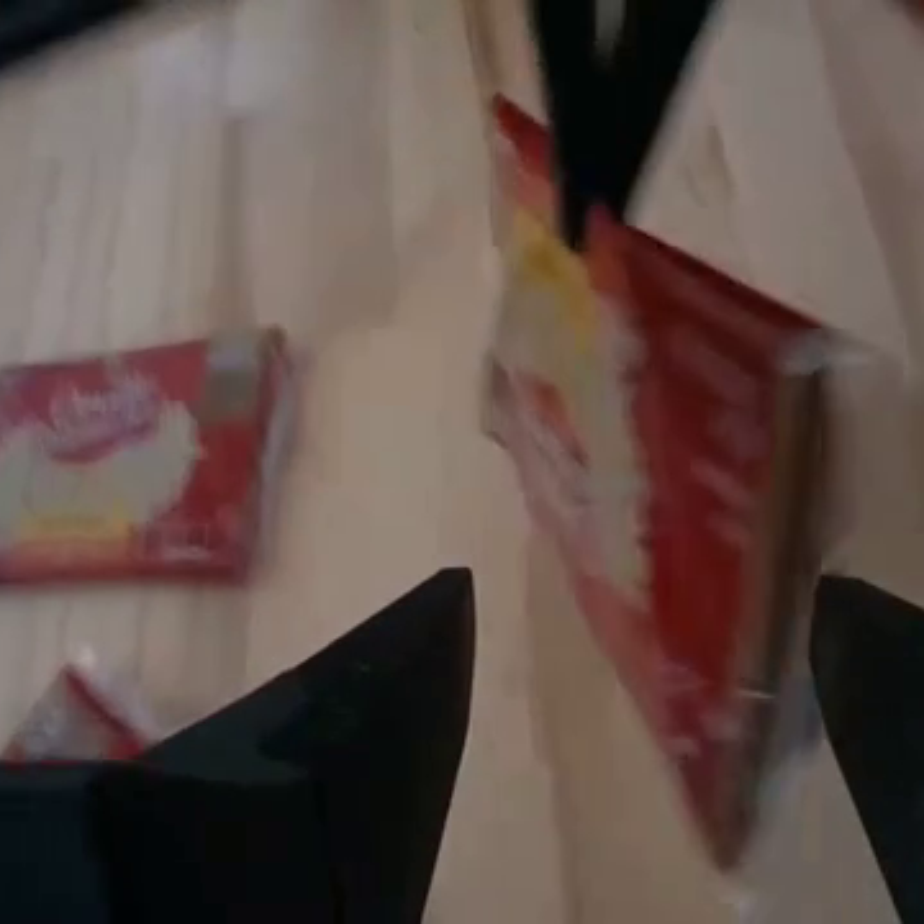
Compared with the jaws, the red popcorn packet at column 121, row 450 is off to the left.
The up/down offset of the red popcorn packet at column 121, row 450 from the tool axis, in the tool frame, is 2.0 inches down.
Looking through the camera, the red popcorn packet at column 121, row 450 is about 13.2 inches away.
